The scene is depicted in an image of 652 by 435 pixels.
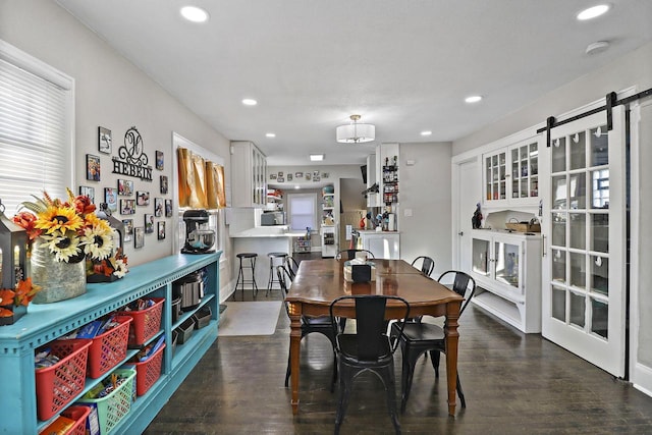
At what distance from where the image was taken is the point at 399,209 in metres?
5.71

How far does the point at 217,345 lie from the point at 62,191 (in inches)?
78.3

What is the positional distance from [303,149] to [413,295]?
181 inches

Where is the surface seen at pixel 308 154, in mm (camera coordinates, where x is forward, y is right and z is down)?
(6836, -374, -1327)

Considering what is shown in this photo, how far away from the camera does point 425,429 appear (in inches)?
78.6

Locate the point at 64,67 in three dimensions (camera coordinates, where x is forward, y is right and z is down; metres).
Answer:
(1.92, -1.54, -0.88)

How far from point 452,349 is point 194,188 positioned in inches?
120

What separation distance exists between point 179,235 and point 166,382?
168 centimetres

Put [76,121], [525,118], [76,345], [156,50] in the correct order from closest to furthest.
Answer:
[76,345]
[76,121]
[156,50]
[525,118]

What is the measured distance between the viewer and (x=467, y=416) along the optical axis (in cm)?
212

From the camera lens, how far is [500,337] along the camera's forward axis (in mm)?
3412

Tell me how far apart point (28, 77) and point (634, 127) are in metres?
3.97

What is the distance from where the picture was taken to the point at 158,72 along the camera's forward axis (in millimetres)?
2768

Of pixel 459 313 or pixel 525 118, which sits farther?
pixel 525 118

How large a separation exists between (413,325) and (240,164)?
13.1ft

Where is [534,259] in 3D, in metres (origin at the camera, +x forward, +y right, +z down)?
(3.53, 2.26, 0.45)

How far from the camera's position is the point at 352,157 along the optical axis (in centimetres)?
729

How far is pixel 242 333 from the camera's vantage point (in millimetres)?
3535

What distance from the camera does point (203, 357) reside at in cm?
298

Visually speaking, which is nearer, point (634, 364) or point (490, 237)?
point (634, 364)

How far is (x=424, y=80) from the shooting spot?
118 inches

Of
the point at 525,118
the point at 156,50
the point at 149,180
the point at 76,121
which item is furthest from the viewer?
the point at 525,118

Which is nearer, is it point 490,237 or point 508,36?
point 508,36
